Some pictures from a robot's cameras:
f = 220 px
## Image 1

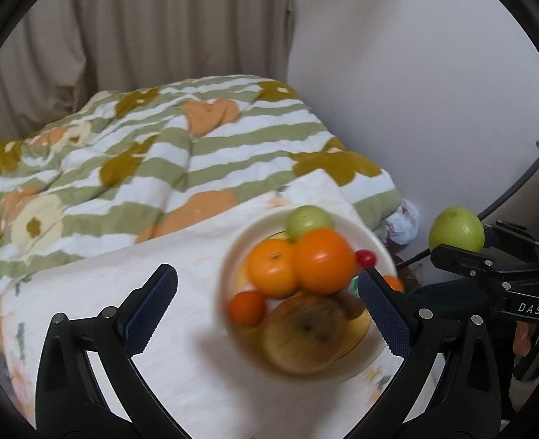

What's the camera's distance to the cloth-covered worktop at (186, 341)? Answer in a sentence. The image puts the cloth-covered worktop at (186, 341) at a depth of 7.3 inches.
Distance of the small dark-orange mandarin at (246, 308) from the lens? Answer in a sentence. The small dark-orange mandarin at (246, 308) is at a depth of 6.9 inches.
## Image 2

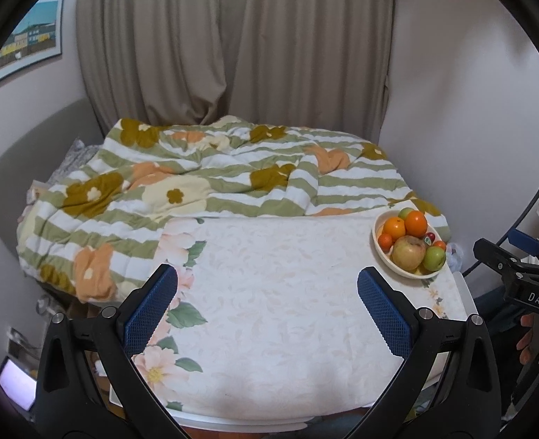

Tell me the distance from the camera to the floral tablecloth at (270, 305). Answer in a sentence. The camera is separated from the floral tablecloth at (270, 305) by 13.2 inches.
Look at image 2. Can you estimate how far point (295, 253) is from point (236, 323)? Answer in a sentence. In the real scene, point (236, 323) and point (295, 253) are separated by 6.9 inches, point to point.
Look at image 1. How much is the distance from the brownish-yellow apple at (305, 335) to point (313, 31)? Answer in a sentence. The Euclidean distance from the brownish-yellow apple at (305, 335) to point (313, 31) measures 43.5 inches.
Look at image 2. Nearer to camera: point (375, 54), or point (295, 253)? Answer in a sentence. Comparing point (375, 54) with point (295, 253), the nearer to the camera is point (295, 253).
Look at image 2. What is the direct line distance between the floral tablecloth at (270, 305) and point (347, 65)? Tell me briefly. Straight-line distance, the floral tablecloth at (270, 305) to point (347, 65): 58.5 inches.
